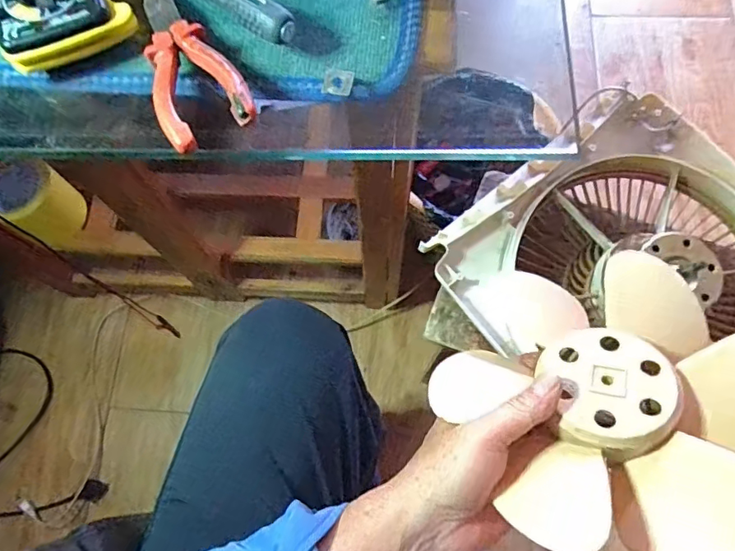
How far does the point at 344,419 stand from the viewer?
43.5 centimetres

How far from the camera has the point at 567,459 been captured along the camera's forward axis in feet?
1.117

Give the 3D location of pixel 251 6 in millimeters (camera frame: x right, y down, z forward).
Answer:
(-69, -159, 313)

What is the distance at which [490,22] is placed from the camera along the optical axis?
107.1 centimetres

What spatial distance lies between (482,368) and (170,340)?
0.733 metres

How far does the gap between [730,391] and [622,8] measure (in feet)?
3.656

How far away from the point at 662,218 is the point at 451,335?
0.881 ft

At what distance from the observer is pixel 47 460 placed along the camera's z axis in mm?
900

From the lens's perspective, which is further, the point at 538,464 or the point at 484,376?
the point at 484,376

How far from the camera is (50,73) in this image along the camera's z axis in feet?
1.075

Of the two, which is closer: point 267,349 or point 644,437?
point 644,437

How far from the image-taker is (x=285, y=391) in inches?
16.76

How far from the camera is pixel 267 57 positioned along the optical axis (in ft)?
1.091

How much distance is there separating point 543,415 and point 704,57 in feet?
3.652

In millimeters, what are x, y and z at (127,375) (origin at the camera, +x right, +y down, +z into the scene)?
(-442, 184, 956)

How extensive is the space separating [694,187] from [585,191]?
11.3cm

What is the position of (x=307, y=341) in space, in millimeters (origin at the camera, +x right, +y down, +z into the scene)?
(-51, 56, 445)

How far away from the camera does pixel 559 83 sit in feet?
3.460

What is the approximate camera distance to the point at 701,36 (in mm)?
1135

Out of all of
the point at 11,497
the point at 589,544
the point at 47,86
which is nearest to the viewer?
the point at 589,544

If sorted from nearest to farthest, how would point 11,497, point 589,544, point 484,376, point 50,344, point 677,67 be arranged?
point 589,544
point 484,376
point 11,497
point 50,344
point 677,67

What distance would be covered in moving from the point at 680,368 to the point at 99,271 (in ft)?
3.020

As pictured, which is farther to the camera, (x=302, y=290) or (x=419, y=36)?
(x=302, y=290)
